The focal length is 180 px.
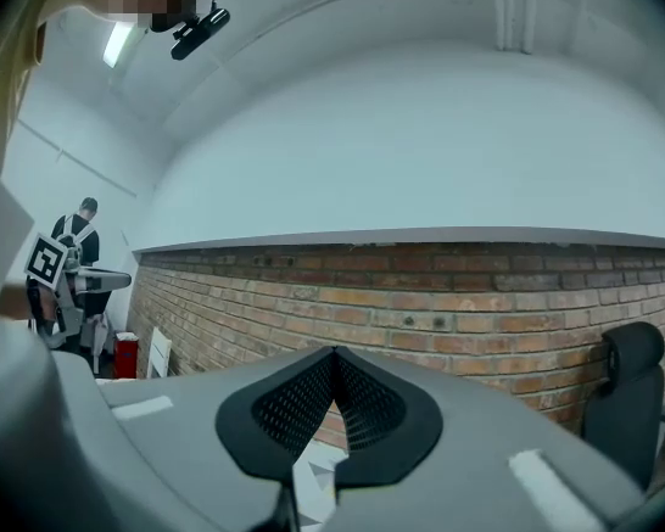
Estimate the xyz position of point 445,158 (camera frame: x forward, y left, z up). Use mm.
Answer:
(429, -328, 311)

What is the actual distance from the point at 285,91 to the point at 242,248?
1.231 meters

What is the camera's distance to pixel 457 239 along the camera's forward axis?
1.418ft

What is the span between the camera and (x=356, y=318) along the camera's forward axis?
0.555 meters

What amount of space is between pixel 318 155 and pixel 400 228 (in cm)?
44.5

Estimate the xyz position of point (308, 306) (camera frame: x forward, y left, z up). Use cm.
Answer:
(63.3, 8.4, -14.1)

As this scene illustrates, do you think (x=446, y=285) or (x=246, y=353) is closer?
(x=446, y=285)

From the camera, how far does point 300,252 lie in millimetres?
713

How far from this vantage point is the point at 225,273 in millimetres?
871

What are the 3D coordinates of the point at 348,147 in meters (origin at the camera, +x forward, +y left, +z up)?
(0.583, -0.057, 0.425)

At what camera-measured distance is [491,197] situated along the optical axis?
0.354m

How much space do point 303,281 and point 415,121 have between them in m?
0.720

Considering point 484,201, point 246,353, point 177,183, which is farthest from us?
point 177,183

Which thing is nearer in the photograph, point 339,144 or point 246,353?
point 339,144

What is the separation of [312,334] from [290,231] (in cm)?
34.7

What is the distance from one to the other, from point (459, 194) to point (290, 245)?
0.622 metres

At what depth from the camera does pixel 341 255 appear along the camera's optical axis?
2.090ft

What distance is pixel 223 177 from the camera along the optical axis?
91.8cm

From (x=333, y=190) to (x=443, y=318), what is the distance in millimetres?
507

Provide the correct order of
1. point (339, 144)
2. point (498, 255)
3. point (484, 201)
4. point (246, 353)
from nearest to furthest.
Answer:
point (484, 201) < point (498, 255) < point (339, 144) < point (246, 353)

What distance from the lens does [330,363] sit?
0.103 m

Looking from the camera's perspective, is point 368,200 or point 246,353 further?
point 246,353

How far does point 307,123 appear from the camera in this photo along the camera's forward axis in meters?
0.741
